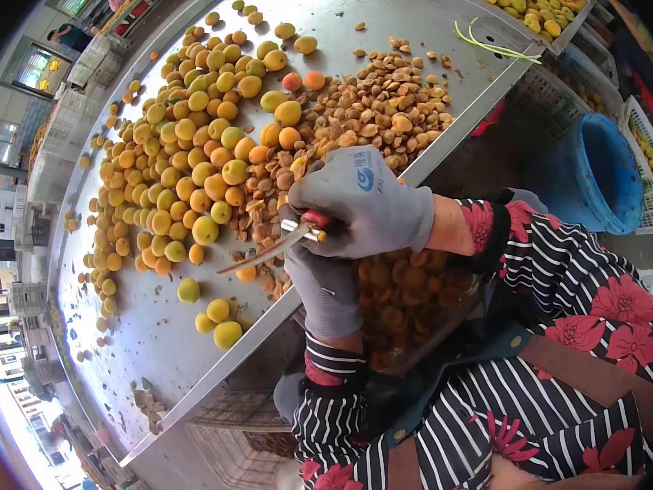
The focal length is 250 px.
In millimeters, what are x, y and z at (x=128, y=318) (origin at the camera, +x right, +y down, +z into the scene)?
(-553, 201, 516)

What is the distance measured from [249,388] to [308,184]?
95.7 centimetres

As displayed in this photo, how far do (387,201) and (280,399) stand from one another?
323 millimetres

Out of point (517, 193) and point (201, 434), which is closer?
point (517, 193)

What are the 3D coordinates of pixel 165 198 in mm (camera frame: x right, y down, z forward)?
(-327, -96, 429)

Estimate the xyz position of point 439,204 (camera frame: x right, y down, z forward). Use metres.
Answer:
(0.109, -0.039, 0.225)

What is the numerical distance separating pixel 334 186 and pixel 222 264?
322mm

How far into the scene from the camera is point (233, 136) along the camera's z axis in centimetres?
39.3

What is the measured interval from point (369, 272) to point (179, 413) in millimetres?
543

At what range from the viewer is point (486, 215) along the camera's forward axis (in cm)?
20.7

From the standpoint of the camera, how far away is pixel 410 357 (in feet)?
1.58

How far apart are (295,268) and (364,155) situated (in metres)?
0.12

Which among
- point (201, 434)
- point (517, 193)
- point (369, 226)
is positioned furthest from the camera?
point (201, 434)

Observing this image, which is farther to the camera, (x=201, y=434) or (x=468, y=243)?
(x=201, y=434)

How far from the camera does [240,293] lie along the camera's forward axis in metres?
0.41

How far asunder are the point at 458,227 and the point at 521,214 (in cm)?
7.7

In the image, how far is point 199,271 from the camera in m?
0.44

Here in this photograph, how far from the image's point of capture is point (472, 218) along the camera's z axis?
21.1 centimetres

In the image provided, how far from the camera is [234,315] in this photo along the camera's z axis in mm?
414

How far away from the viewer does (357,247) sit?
210 millimetres

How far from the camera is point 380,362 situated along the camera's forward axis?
0.52 m

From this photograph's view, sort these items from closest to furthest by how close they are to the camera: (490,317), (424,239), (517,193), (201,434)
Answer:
(424,239) < (517,193) < (490,317) < (201,434)

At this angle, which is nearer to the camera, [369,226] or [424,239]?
[369,226]
